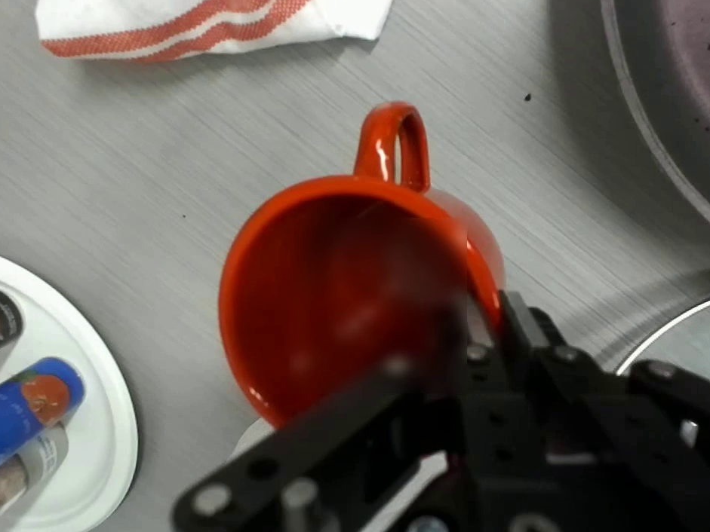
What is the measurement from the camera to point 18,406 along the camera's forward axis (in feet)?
1.119

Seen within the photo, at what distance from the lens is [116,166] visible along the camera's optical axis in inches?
13.21

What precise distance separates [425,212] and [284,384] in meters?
0.083

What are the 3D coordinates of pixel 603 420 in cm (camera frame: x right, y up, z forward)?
(4.5, -2.8, 9.7)

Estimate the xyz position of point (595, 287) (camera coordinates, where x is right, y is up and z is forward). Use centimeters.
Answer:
(12.9, -1.2, 29.0)

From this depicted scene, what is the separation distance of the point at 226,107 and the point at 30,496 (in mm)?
333

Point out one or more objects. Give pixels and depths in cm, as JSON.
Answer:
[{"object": "red cup", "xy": [354, 283], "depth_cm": 22.2}]

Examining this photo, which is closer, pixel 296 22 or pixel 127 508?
pixel 296 22

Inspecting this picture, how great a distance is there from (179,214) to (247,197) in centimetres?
4.6

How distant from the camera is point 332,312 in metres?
0.218

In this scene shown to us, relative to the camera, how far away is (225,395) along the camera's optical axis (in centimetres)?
36.4

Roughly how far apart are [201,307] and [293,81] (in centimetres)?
14.8

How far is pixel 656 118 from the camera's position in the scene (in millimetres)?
220

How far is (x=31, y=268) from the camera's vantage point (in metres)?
0.370

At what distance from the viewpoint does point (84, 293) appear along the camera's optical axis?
367 mm

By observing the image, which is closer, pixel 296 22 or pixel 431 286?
pixel 431 286

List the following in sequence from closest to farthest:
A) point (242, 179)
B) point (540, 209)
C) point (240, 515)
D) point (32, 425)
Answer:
point (240, 515) → point (540, 209) → point (242, 179) → point (32, 425)

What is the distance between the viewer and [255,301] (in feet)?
0.616
